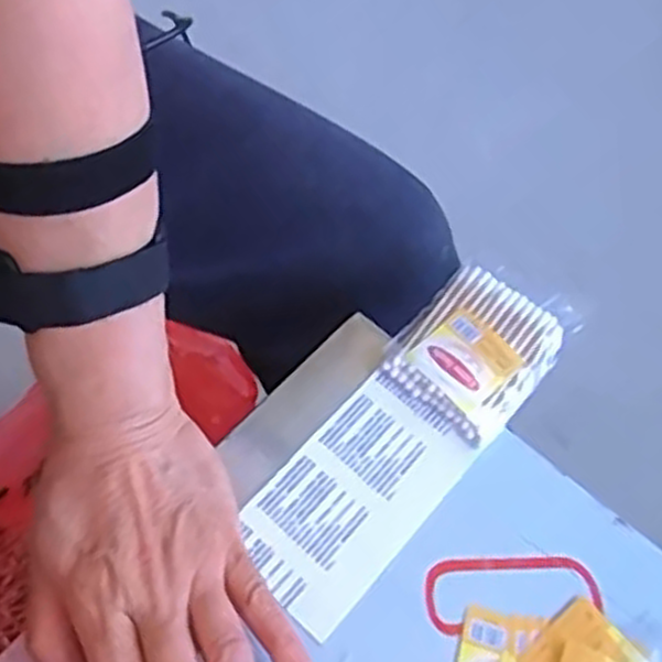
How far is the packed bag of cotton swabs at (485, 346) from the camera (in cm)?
40.5
